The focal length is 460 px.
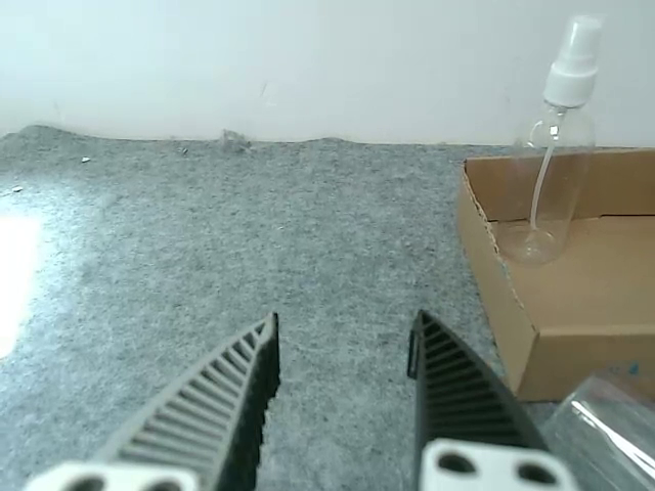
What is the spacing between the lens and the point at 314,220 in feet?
1.469

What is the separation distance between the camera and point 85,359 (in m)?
0.337

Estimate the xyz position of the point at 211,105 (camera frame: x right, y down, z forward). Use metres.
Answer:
(-0.148, -0.185, 0.592)

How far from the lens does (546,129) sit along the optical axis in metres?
0.313

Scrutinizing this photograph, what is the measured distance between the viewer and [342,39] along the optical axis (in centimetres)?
51.2

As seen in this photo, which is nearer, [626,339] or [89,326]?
[626,339]

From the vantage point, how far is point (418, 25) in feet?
1.605

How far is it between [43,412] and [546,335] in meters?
0.316

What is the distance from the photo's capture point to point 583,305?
13.81 inches

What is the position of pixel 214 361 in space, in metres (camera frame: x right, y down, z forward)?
(-0.025, 0.025, 0.105)

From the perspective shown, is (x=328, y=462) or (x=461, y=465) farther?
(x=328, y=462)

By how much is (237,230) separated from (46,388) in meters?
0.200

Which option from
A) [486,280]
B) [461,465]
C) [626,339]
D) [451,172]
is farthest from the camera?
[451,172]

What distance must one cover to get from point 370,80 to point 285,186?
0.166 metres

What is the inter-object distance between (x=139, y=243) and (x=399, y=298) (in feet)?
0.816

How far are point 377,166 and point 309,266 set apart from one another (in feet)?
0.580

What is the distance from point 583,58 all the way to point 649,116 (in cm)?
31.2

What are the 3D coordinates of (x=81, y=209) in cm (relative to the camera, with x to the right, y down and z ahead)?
(-25.7, -4.3, 48.6)

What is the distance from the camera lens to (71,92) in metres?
0.613

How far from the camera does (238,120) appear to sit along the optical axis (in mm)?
598

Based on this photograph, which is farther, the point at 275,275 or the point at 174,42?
the point at 174,42

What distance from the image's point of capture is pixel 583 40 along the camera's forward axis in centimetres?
26.3

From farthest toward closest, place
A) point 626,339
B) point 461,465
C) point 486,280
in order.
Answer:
point 486,280
point 626,339
point 461,465
